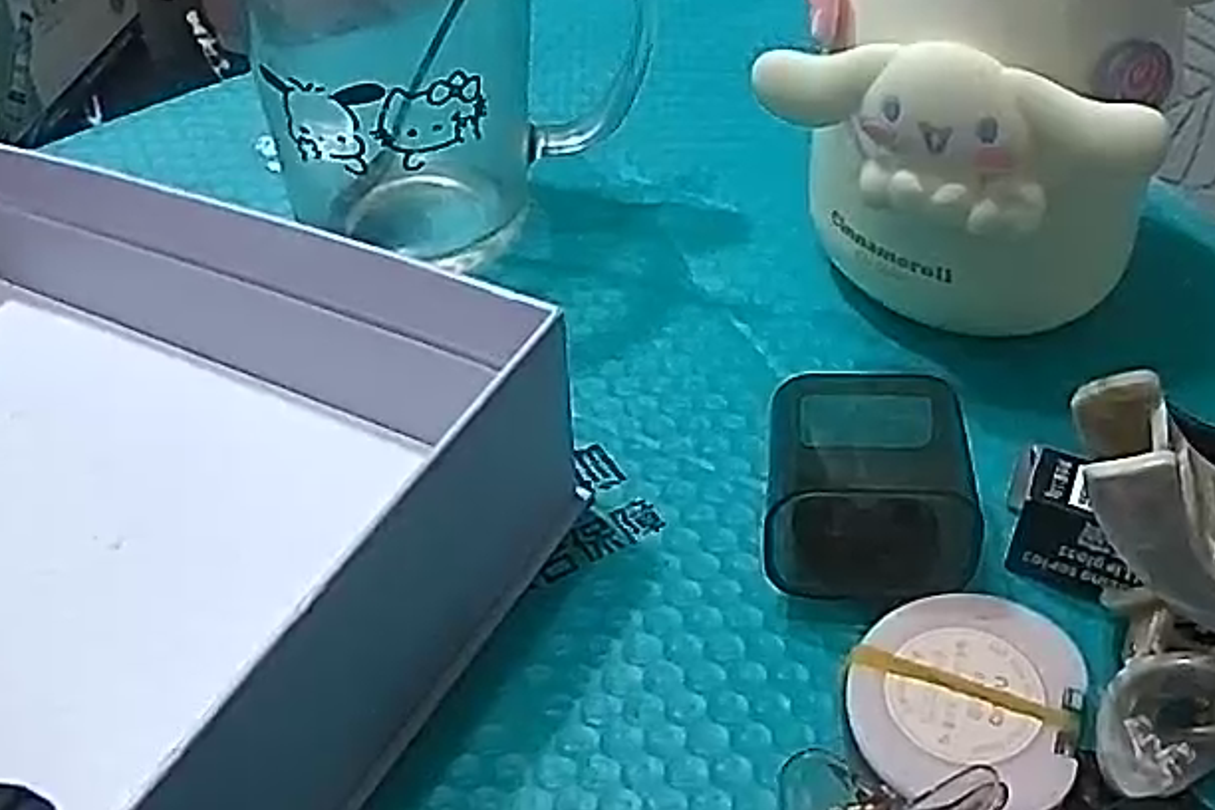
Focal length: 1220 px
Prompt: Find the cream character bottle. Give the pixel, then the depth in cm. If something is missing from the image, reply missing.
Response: (1003, 70), 25.1 cm

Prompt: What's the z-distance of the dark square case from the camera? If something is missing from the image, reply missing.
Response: 24.3 cm

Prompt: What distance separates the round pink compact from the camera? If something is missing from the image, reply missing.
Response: 22.9 cm

